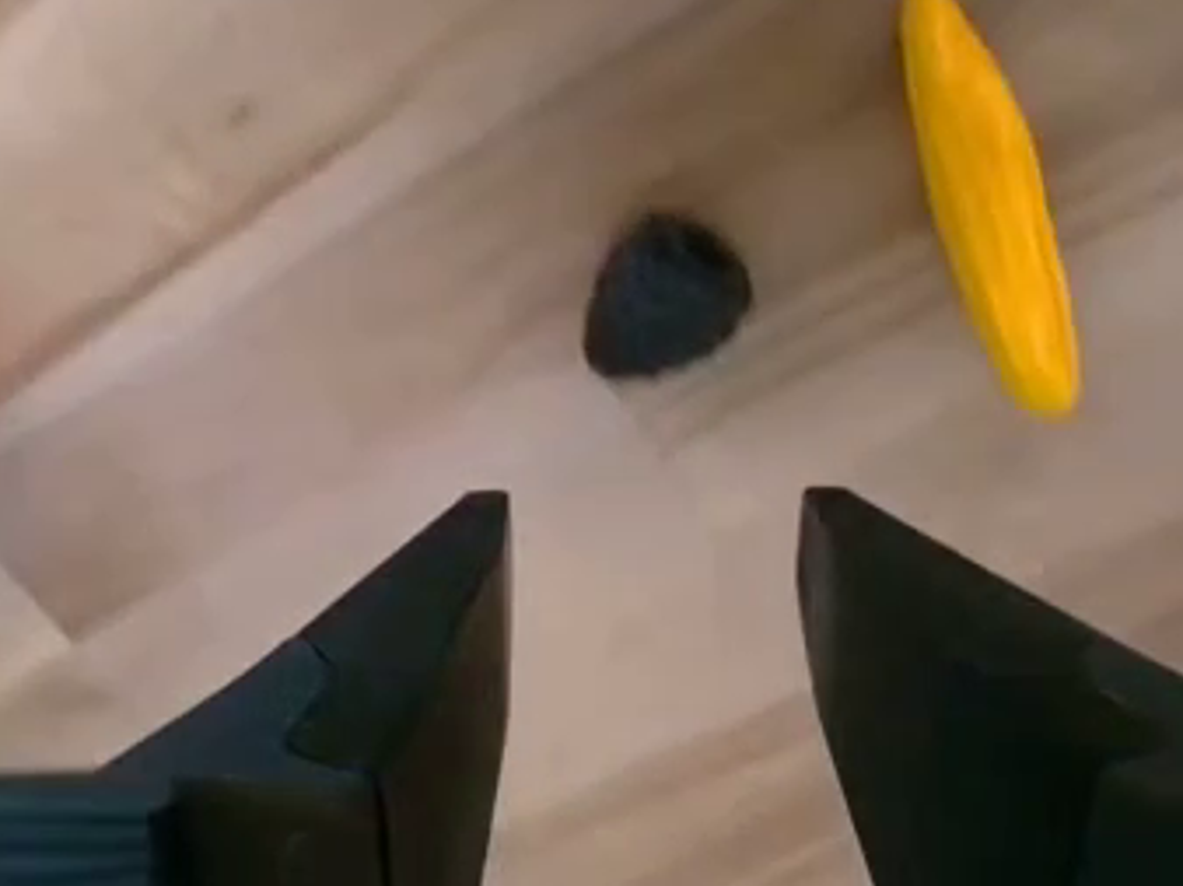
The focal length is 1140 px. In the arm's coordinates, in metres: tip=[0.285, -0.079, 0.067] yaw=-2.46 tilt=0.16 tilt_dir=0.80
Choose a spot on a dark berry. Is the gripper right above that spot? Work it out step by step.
Dark berry: pixel (666, 295)
Where the gripper would land: (703, 318)
Offset right in the picture ≈ -0.005 m
Offset up in the picture ≈ 0.003 m
Picture right, in the arm's axes = (cos(yaw), sin(yaw)) = (cos(-2.46), sin(-2.46)) = (-0.777, -0.630)
Picture up, in the arm's axes = (-sin(yaw), cos(yaw)) = (0.630, -0.777)
Move = offset right · picture right + offset up · picture up = -0.005 · (-0.777, -0.630) + 0.003 · (0.630, -0.777) = (0.006, 0.001) m
Goal = tip + move = (0.285, -0.079) + (0.006, 0.001) = (0.291, -0.078) m
Length of the move = √(0.006² + 0.001²) = 0.006 m
Lined up (within 0.02 m)? 0.006 < 0.02, so yes
